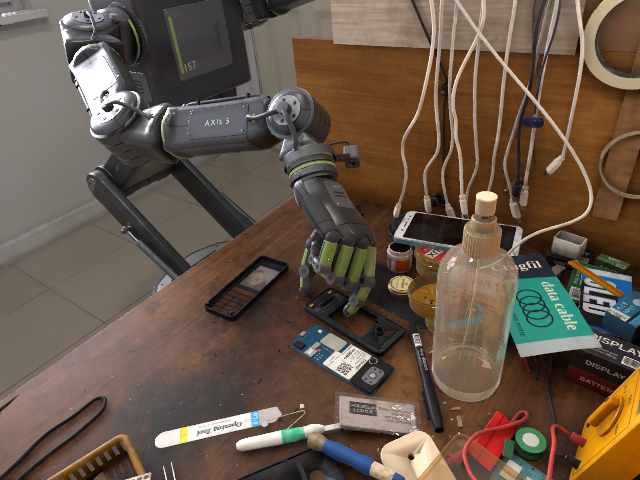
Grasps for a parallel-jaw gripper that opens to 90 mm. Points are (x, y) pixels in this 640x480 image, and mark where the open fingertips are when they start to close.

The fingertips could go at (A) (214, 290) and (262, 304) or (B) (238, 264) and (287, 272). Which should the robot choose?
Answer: A

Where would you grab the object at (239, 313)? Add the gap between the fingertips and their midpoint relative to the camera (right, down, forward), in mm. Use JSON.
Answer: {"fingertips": [[228, 280], [271, 295]], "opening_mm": 74, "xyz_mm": [-93, 63, 616]}

